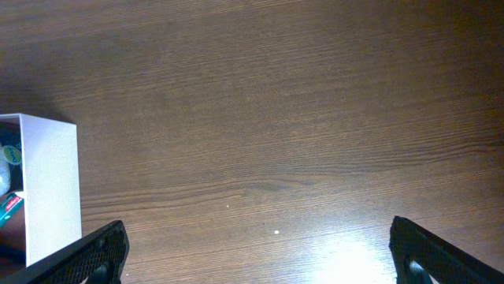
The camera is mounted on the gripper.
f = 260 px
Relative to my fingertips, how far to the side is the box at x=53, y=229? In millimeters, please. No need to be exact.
236 mm to the left
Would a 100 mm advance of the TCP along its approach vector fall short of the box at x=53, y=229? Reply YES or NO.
YES
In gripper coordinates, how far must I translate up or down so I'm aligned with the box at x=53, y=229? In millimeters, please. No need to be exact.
150 mm down
